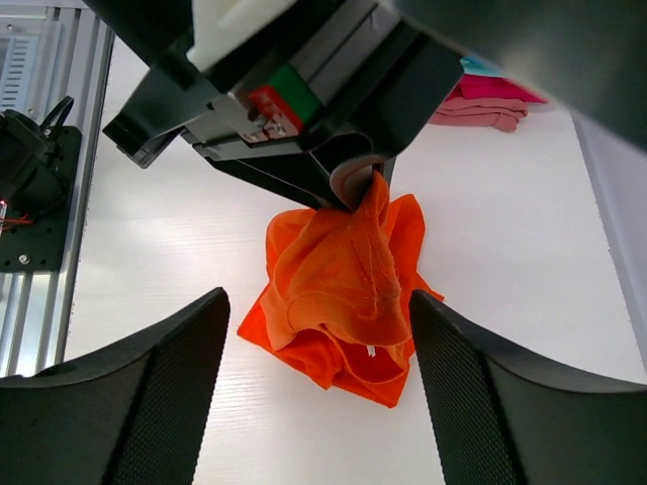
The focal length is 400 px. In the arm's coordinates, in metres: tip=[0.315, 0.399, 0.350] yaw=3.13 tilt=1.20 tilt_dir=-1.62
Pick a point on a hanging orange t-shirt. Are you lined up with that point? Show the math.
Hanging orange t-shirt: at (339, 293)
Where the gripper would land if lowered straight down: (317, 289)
Gap right in the picture ≈ 0.008 m
Gap up in the picture ≈ -0.001 m
Picture right, in the arm's axes = (cos(yaw), sin(yaw)) = (cos(3.13), sin(3.13)) = (-1.000, 0.012)
Picture up, in the arm's axes = (-sin(yaw), cos(yaw)) = (-0.012, -1.000)
Move = gap right · picture right + gap up · picture up = 0.008 · (-1.000, 0.012) + (-0.001) · (-0.012, -1.000) = (-0.008, 0.001) m
Target = tip + move = (0.315, 0.399) + (-0.008, 0.001) = (0.307, 0.400) m
Distance to move = √((-0.008)² + 0.001²) = 0.008 m
Lined up (within 0.02 m)? 0.008 < 0.02, so yes
